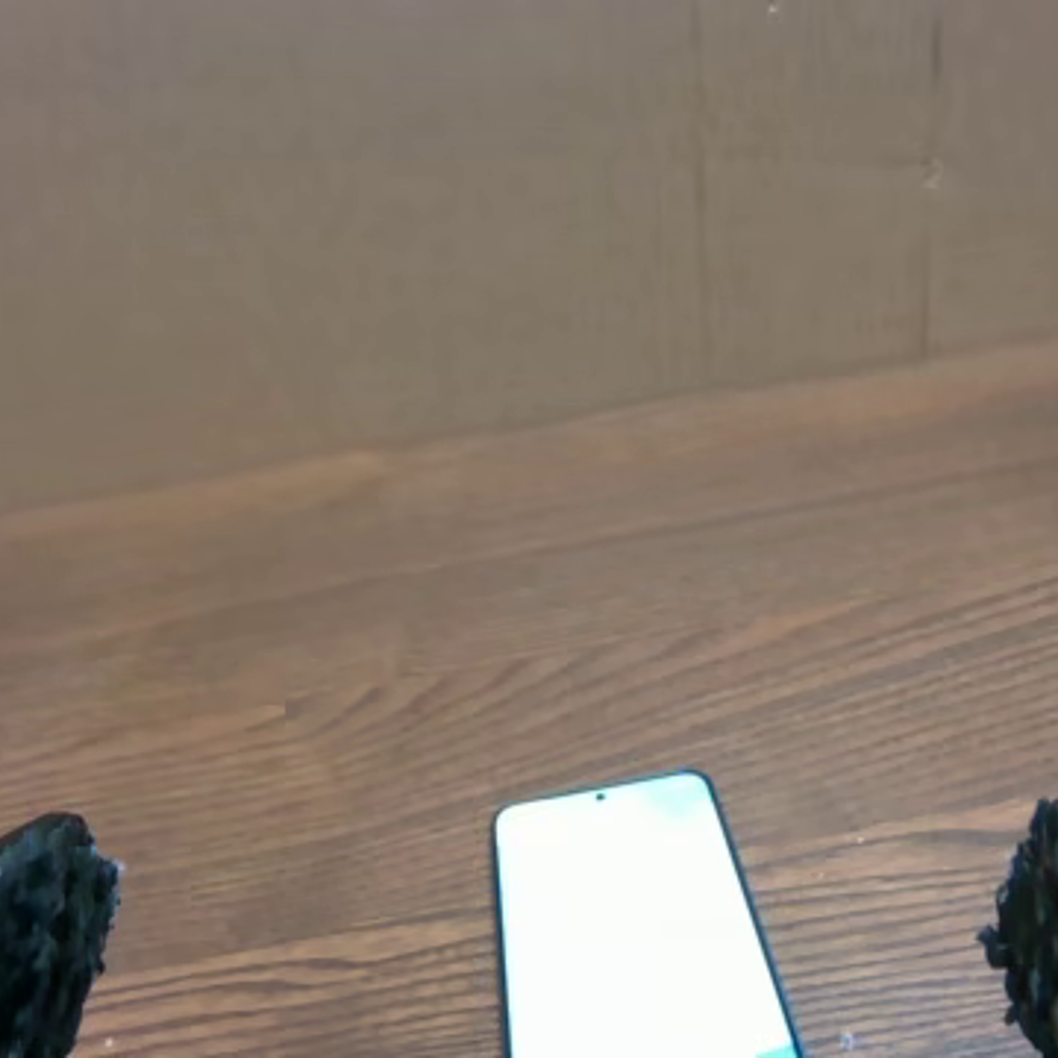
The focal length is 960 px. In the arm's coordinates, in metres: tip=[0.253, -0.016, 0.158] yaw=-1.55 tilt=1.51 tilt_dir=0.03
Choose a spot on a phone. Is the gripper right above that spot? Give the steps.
Phone: at (636, 950)
Spot straight below the gripper: below the picture
Offset right in the picture ≈ 0.001 m
Offset up in the picture ≈ 0.111 m
Picture right, in the arm's axes = (cos(yaw), sin(yaw)) = (cos(-1.55), sin(-1.55)) = (0.021, -1.000)
Picture up, in the arm's axes = (-sin(yaw), cos(yaw)) = (1.000, 0.021)
Move = offset right × picture right + offset up × picture up = 0.001 × (0.021, -1.000) + 0.111 × (1.000, 0.021) = (0.111, 0.001) m
New position = tip + move = (0.253, -0.016) + (0.111, 0.001) = (0.364, -0.015) m
Distance to move = √(0.111² + 0.001²) = 0.111 m
Lined up (within 0.02 m)? 0.111 ≥ 0.02, so no
